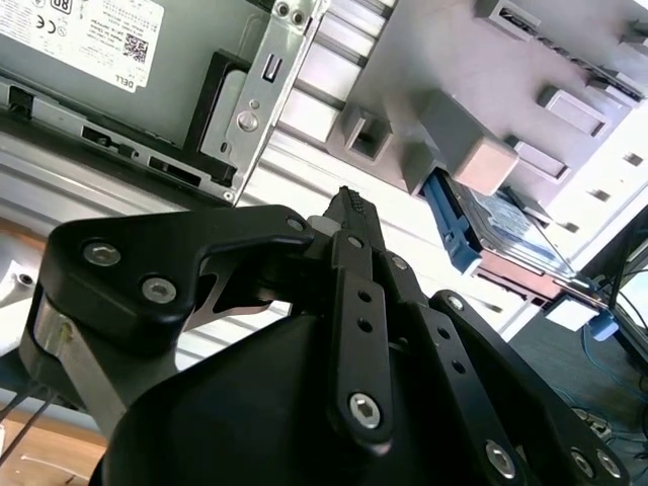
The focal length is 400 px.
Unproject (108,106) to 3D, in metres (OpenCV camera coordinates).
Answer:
(-0.105, -0.066, 0.194)

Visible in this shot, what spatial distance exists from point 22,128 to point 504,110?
0.334m

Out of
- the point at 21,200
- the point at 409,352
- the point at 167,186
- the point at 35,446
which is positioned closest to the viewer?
the point at 409,352

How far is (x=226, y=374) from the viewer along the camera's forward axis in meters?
0.068

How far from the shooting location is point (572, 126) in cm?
33.6

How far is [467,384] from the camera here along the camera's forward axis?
7.9 centimetres

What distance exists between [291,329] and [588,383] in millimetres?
2087

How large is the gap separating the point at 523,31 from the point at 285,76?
211 mm

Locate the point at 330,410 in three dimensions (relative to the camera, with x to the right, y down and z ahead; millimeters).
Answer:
(1, 26, 62)

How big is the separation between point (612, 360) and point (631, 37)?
5.852ft

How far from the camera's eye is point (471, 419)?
0.229ft

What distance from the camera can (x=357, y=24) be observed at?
1.024 feet

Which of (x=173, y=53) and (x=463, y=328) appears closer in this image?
(x=463, y=328)

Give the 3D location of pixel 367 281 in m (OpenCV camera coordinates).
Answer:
(0.011, 0.010, 0.100)

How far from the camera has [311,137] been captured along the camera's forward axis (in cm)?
36.0

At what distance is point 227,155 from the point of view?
193mm

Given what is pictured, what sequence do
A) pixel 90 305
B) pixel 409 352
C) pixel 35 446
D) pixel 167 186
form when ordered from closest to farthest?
pixel 90 305 → pixel 409 352 → pixel 167 186 → pixel 35 446

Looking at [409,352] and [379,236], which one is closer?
[409,352]

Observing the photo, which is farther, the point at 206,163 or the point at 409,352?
the point at 206,163

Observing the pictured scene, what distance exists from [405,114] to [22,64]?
26.4cm

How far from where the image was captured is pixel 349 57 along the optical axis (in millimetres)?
324

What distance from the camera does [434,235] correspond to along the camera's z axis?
408mm
